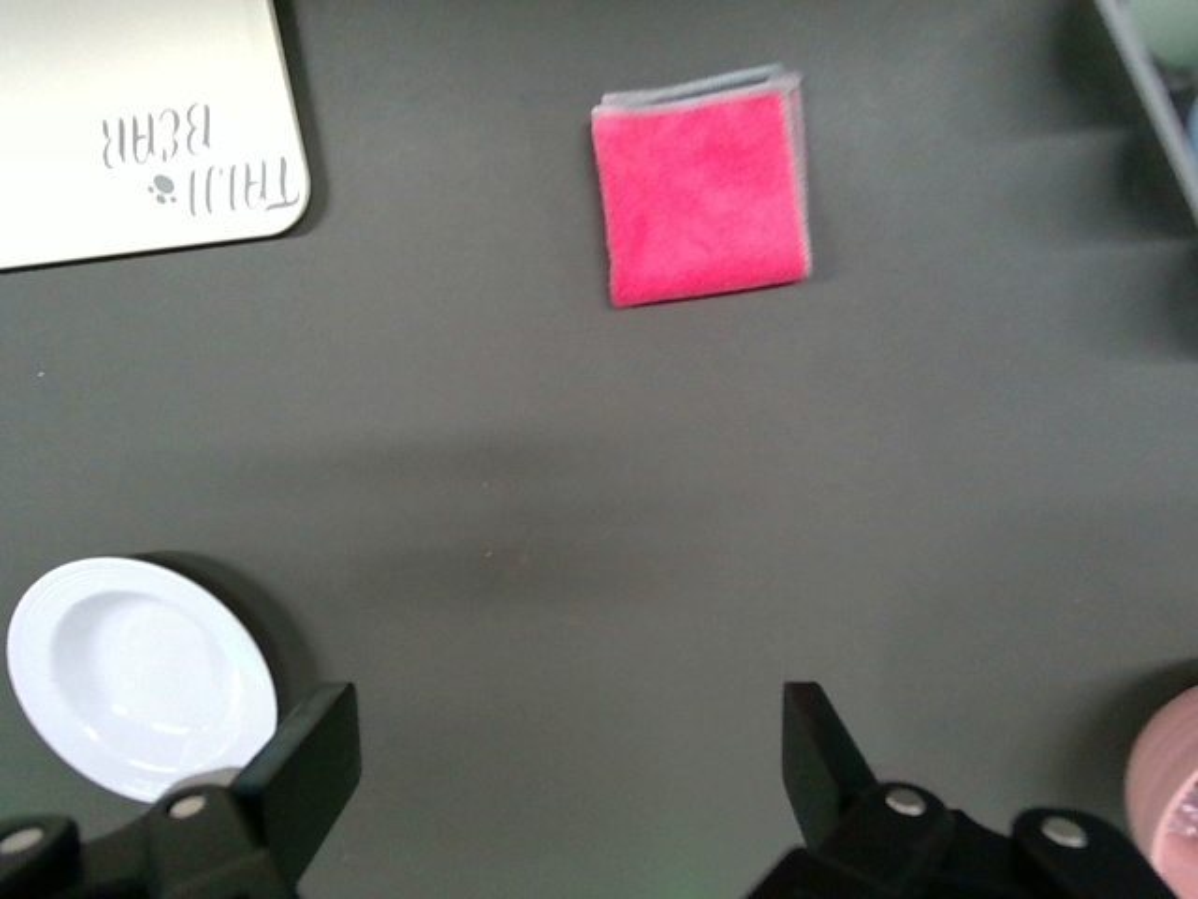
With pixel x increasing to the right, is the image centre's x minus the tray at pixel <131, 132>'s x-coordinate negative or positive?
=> positive
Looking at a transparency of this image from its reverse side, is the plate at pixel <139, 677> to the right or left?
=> right
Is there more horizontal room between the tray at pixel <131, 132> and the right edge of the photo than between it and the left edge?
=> yes
